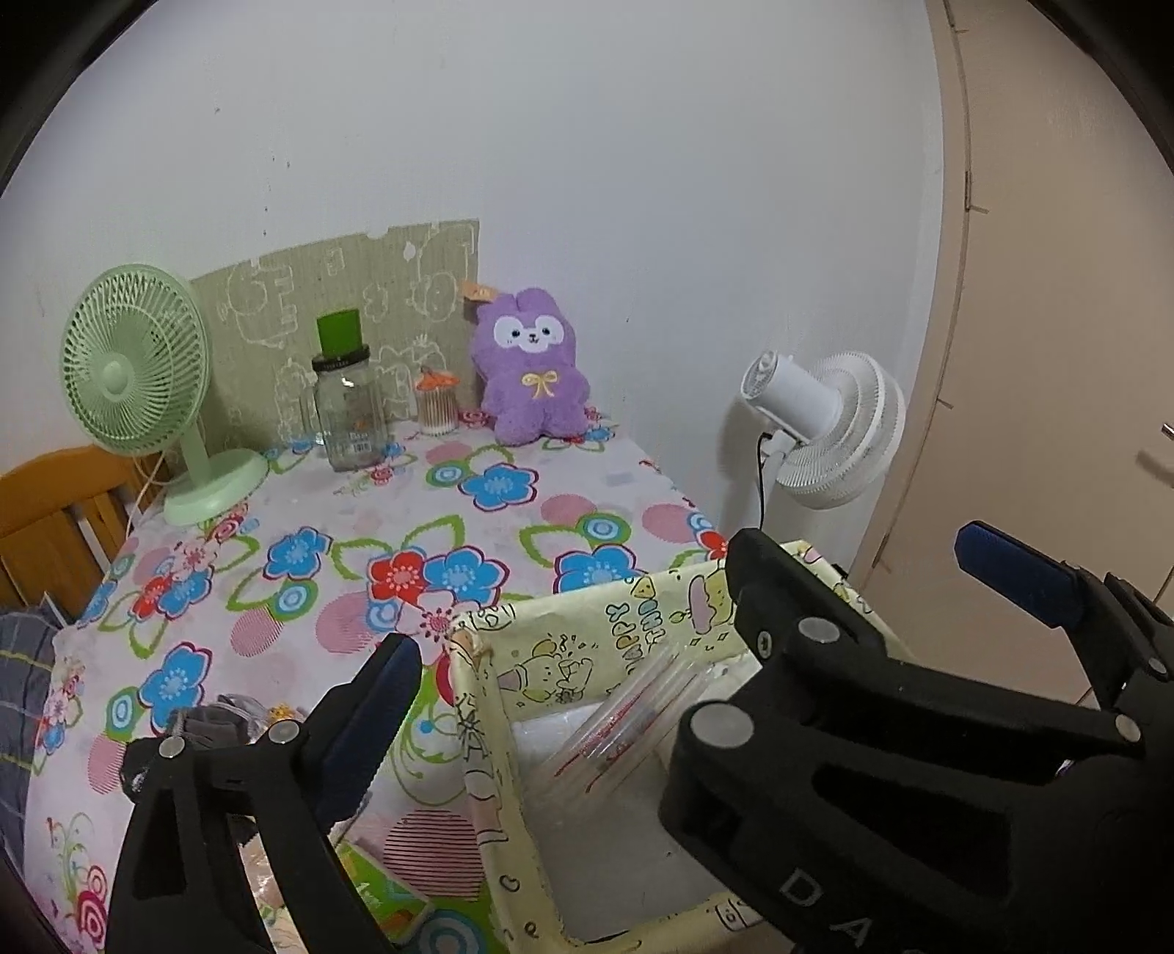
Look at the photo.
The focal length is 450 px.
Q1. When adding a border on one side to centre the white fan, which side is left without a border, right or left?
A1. left

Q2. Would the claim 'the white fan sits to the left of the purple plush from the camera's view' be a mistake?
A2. yes

